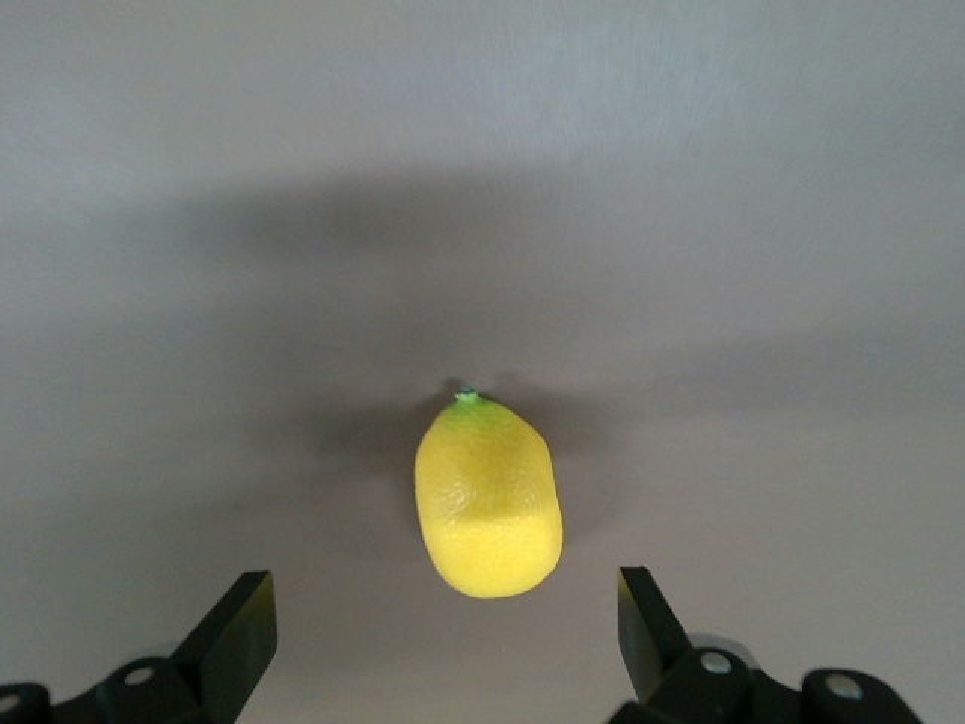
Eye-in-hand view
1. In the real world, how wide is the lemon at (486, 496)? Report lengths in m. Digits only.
0.054
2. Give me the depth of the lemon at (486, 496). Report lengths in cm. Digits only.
21.5
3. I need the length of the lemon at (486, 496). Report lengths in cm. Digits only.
8.3
